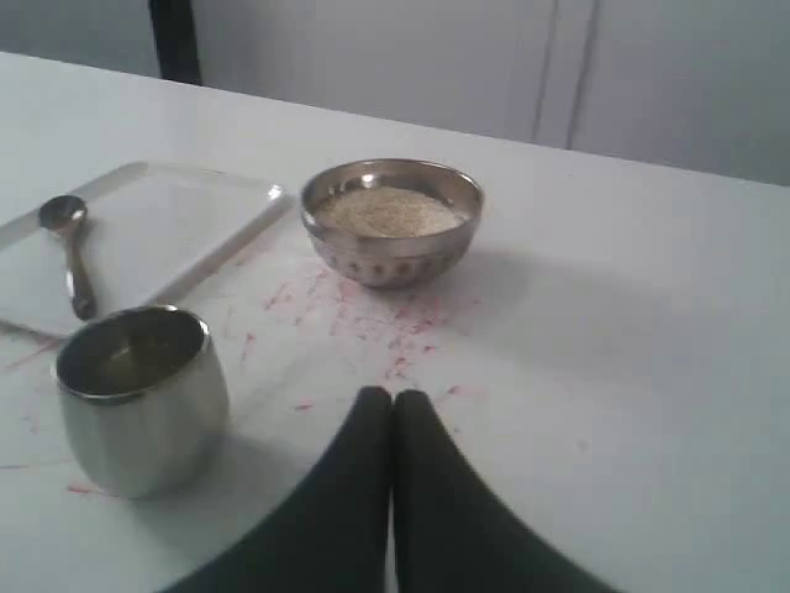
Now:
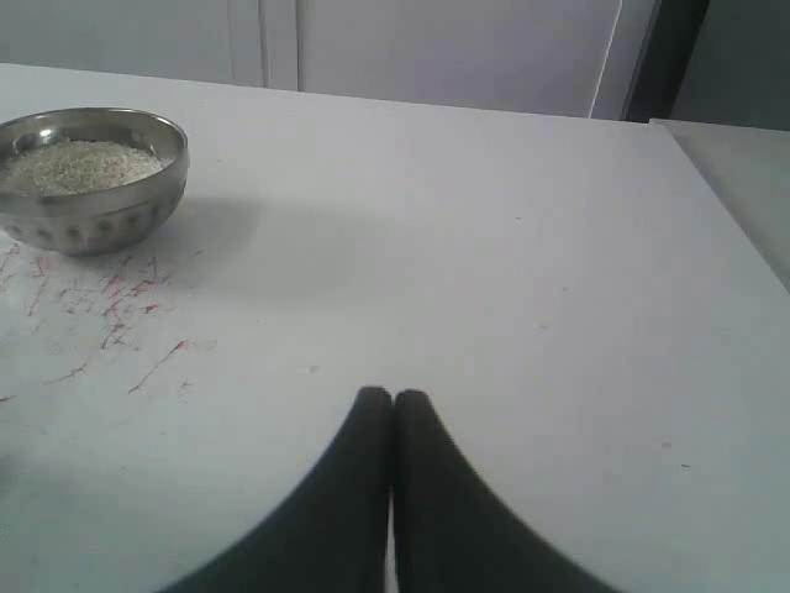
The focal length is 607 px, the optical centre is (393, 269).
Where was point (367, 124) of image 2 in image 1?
[653, 191]
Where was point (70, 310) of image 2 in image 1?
[363, 337]
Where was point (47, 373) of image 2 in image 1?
[341, 390]
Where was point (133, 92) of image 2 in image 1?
[427, 142]
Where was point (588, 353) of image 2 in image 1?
out of view
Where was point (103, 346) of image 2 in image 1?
[386, 376]
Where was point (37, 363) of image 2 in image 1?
[334, 380]
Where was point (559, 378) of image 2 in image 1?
out of view
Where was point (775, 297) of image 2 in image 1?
out of view
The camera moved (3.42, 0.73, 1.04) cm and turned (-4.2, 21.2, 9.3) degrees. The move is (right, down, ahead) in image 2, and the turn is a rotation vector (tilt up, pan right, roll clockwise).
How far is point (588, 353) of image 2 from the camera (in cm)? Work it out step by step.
Match in image 1: out of view, so can't triangulate
Estimated depth ≈ 38.0 cm
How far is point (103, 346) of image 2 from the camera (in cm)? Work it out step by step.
Match in image 1: (386, 376)
Lens distortion: small
Without the rotation = (386, 376) rotated by (4.2, -21.2, -9.3) degrees = (167, 355)
Parallax in x = 167 − 103 = 64 px
Pixels from centre = 167 − 393 = -226 px
Depth = (focal length × move right − pixels from centre × move ahead) ÷ parallax = (607 × 3.42 − (-226) × 1.04) ÷ 64 = (2075.94 − (-235.04)) ÷ 64 = 2310.98 ÷ 64 = 36.1 cm
